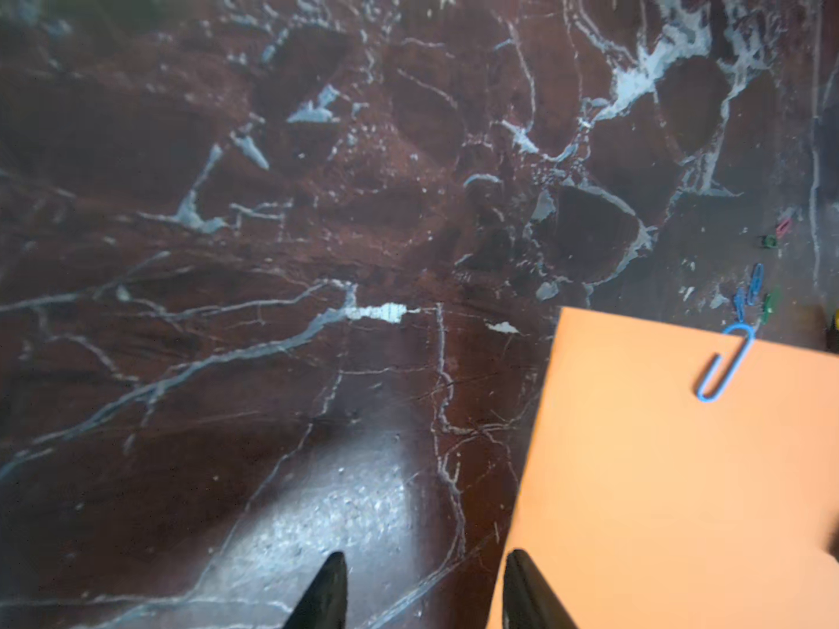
Could you tell me how far to the left or right the stiff blue paperclip located at column 758, row 269 is from the fingers?
A: 0.234 metres to the left B: 0.234 metres to the right
B

how far from the orange sheet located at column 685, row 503 are the gripper tips right now
A: 0.659 metres B: 0.082 metres C: 0.329 metres D: 0.165 metres
B

Along the line the hand is pointing, how far ahead of the fingertips does the stiff blue paperclip located at column 758, row 269 lie?
A: 0.205 metres B: 0.412 metres
A

